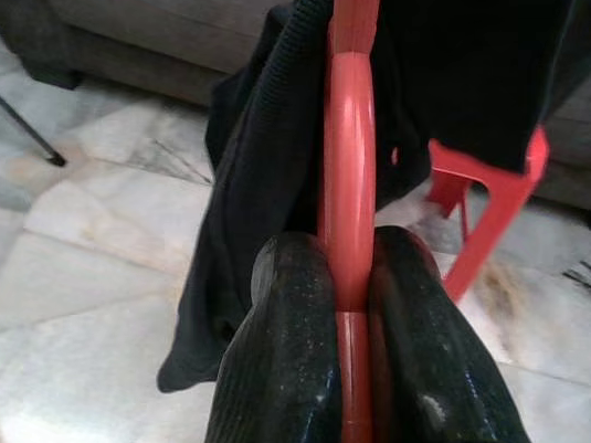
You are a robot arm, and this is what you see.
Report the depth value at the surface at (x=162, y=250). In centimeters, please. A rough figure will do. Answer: Around 88 centimetres.
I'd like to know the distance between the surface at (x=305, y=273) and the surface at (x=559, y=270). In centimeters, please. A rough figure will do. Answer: Estimated: 116 centimetres.
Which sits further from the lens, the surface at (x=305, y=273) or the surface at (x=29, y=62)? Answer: The surface at (x=29, y=62) is farther.
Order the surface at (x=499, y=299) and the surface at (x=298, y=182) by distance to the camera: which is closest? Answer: Closer: the surface at (x=298, y=182)
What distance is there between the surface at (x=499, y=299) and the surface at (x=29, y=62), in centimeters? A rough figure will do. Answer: 116 centimetres or so.
